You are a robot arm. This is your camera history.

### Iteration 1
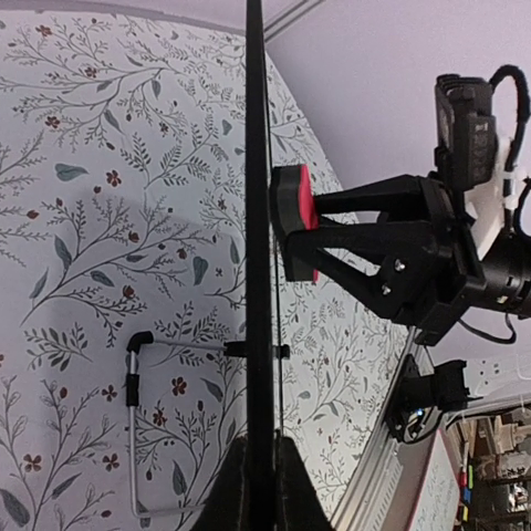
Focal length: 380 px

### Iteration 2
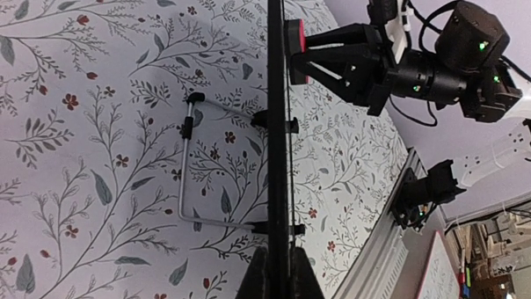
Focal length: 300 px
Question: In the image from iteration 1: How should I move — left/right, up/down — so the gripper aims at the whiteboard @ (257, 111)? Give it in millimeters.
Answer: 2 mm left, then 81 mm up

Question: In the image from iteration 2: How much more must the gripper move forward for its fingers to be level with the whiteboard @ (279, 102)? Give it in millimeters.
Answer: 28 mm

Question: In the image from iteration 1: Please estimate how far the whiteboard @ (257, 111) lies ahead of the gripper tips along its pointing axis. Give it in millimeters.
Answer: 54 mm

